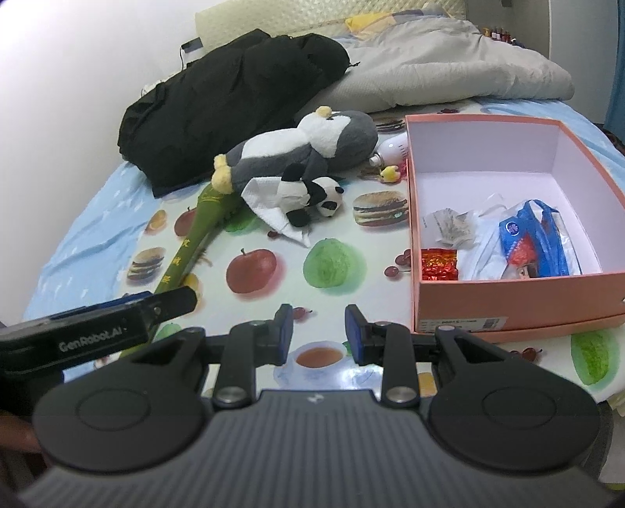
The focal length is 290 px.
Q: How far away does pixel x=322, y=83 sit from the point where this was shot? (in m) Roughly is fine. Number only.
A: 0.59
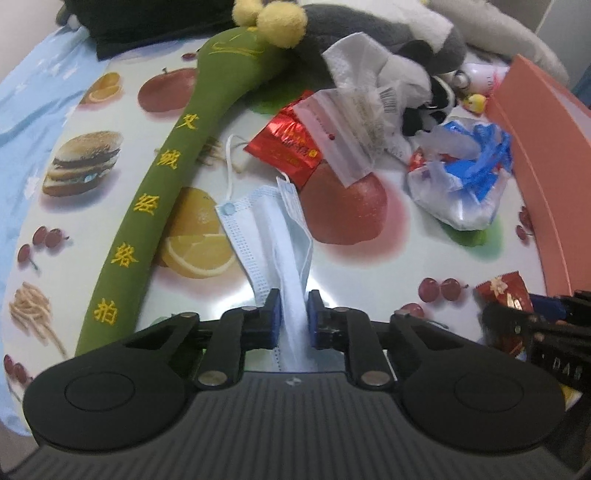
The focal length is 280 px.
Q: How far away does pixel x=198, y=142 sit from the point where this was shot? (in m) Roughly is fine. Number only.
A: 0.20
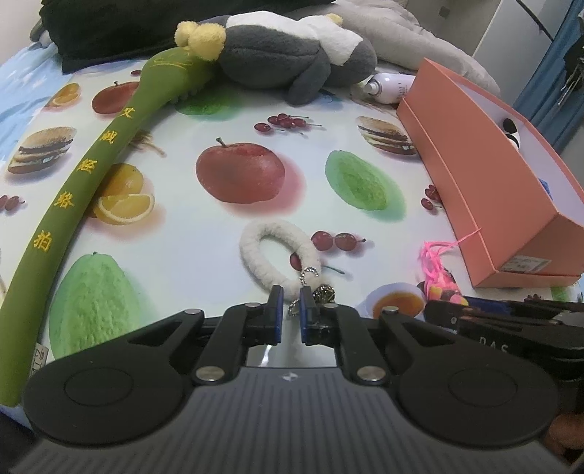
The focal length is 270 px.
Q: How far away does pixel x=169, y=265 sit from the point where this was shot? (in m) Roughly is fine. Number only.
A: 0.18
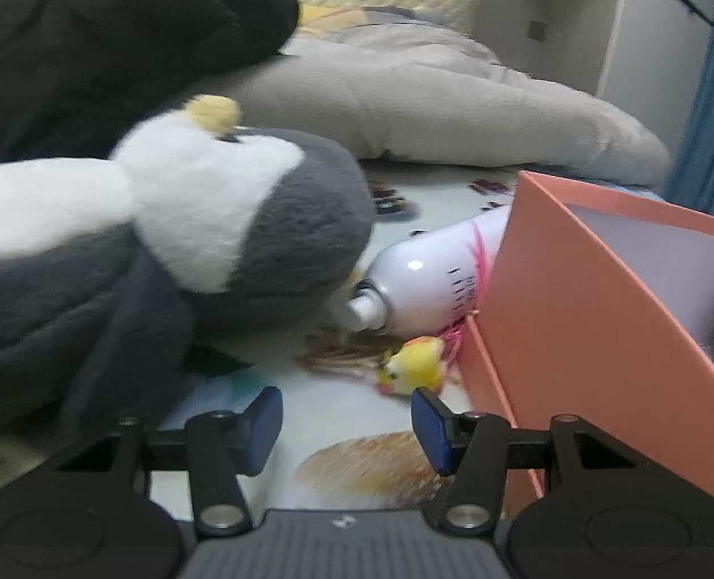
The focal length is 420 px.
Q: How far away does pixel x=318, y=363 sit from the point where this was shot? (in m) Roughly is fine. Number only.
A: 0.24
